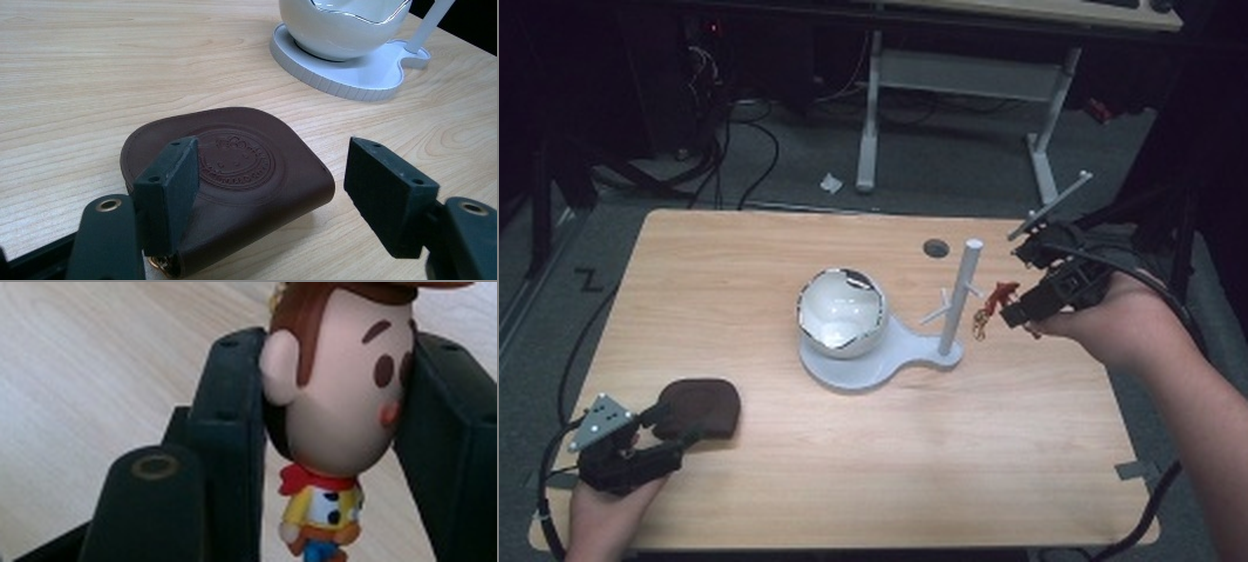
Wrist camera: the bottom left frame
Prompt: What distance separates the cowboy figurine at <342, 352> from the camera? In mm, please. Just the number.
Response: 89

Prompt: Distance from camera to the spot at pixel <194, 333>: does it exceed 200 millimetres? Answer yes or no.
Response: Yes

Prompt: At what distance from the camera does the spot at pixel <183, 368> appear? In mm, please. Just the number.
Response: 343

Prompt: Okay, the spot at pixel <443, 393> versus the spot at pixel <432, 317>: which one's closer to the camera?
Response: spot at pixel <443, 393>

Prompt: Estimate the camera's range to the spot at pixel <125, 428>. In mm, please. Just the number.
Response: 348

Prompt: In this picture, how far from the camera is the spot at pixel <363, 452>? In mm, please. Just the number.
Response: 94

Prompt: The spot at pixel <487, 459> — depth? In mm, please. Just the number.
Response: 75

